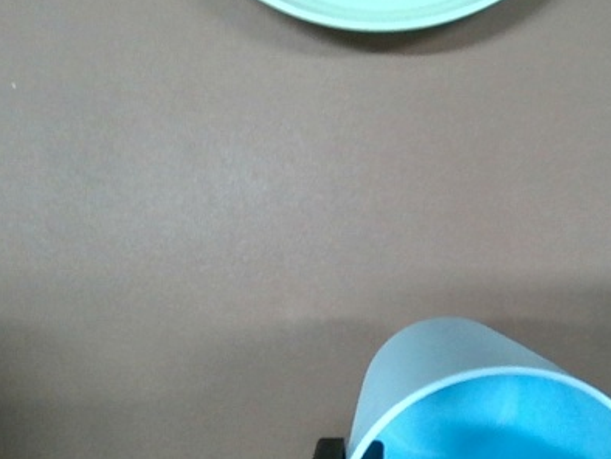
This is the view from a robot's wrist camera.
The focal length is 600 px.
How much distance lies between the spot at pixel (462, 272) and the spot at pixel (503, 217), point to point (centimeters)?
~3.0 centimeters
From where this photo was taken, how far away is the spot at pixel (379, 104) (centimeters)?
~27.2 centimeters
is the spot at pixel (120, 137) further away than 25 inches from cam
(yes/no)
No
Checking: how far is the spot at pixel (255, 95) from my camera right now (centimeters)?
~28.2 centimeters
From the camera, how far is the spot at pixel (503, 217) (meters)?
~0.260 meters
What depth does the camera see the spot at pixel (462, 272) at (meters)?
~0.262 meters
